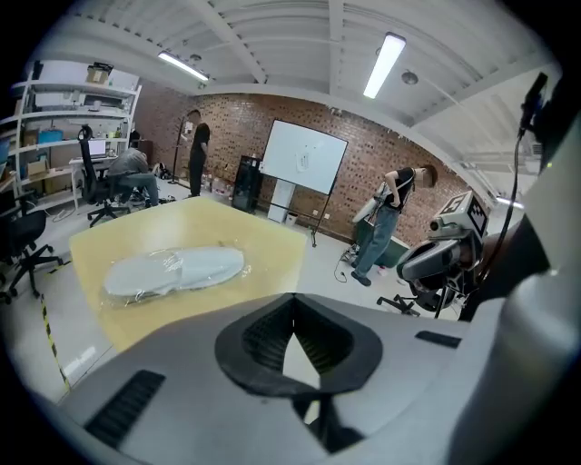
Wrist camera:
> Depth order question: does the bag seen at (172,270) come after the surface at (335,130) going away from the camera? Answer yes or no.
no
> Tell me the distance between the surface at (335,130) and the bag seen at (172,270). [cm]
Straight line: 301.5 cm.
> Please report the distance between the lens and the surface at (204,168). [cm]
It's about 296.3 cm away.
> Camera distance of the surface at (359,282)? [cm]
Somewhere near 167.8 cm.
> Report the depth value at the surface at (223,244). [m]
0.374 m, roughly.
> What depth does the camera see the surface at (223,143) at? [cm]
Roughly 270.3 cm.
